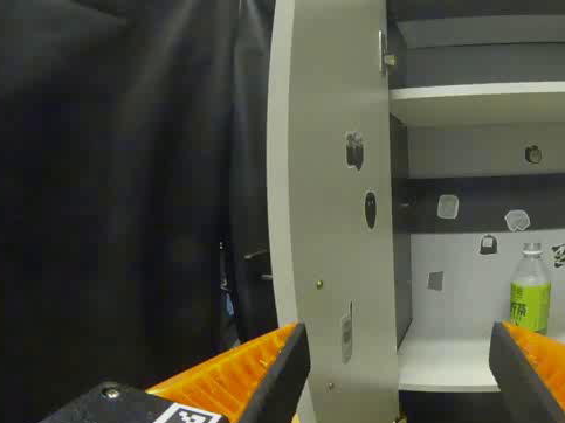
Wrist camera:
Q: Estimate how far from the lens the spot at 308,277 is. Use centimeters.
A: 21.5 centimeters.
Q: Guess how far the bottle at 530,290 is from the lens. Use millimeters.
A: 427 millimeters.
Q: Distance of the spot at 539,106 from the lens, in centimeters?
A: 43.5 centimeters.
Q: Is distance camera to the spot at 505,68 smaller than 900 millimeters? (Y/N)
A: Y.
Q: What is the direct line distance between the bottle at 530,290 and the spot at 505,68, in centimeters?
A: 47.7 centimeters.
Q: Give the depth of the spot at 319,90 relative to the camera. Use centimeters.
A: 23.1 centimeters.
